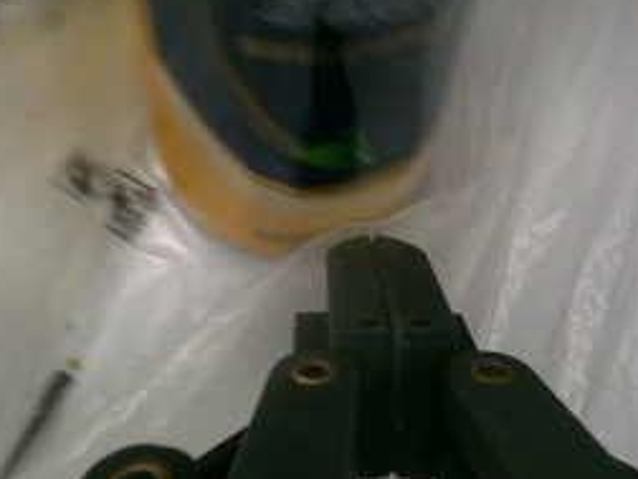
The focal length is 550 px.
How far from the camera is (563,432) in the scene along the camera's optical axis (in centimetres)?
6.0

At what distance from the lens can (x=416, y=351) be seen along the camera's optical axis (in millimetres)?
77

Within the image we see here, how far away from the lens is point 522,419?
0.06m

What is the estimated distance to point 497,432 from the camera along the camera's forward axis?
60mm

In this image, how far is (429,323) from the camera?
0.258ft

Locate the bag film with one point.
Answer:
(565, 198)

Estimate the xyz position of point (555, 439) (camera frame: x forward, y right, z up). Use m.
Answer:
(0.059, 0.026, -0.022)

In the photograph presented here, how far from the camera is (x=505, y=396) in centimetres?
6.5

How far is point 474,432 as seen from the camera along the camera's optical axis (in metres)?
0.06

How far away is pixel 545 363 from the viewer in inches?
5.78
